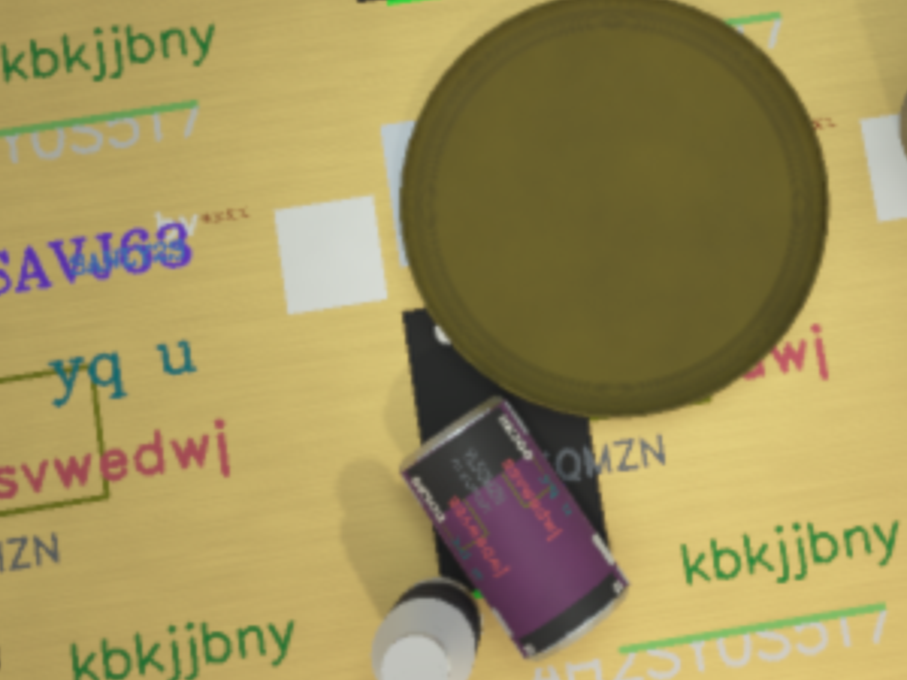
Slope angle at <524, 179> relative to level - 0 degrees
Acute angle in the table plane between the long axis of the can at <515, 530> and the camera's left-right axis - 56 degrees
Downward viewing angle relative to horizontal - 86 degrees
